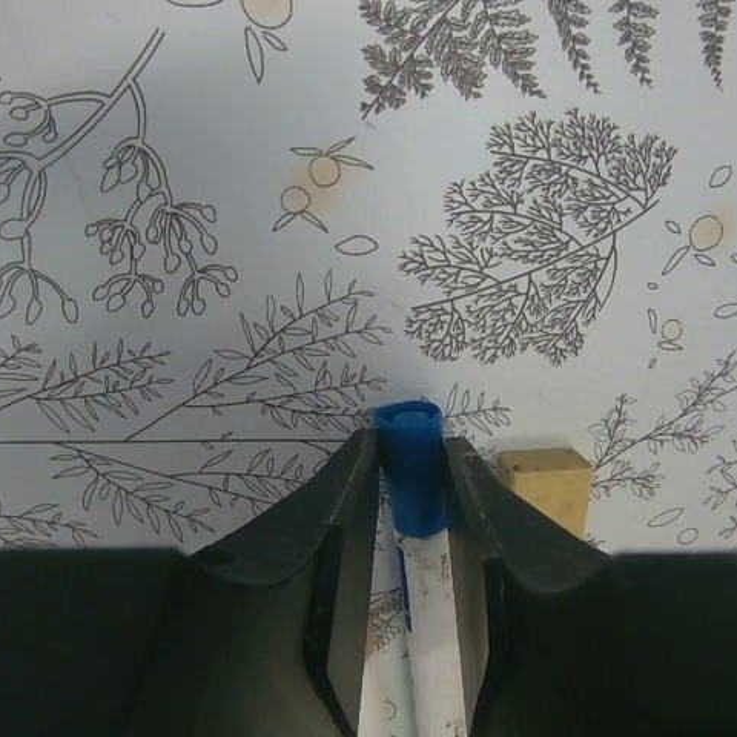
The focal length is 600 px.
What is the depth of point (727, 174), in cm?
14.6
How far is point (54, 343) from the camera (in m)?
0.133
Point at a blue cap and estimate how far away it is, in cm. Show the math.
Pixel: (409, 426)
Opposite edges: (406, 403), (416, 536)
Span in pixels = √((416 - 406)² + (536 - 403)²) = 133 px
Actual span ≈ 3.4 cm
Distance = focal length · actual span / span in pixels = 600 · 3.4 / 133 = 15.3 cm
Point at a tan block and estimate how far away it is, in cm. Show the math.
Pixel: (548, 476)
Opposite edges: (515, 450), (587, 502)
Span in pixels = √((587 - 515)² + (502 - 450)²) = 89 px
Actual span ≈ 2.3 cm
Distance = focal length · actual span / span in pixels = 600 · 2.3 / 89 = 15.5 cm
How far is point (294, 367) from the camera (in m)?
0.144
